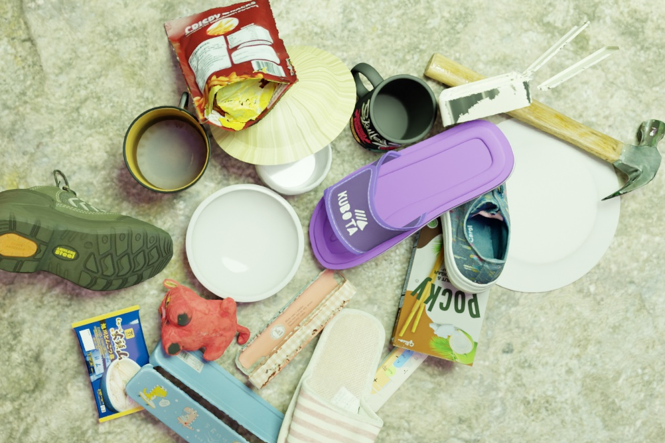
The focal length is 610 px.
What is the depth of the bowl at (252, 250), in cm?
78.7
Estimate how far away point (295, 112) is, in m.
0.72
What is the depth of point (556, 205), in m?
0.82
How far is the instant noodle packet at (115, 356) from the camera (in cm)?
79.1
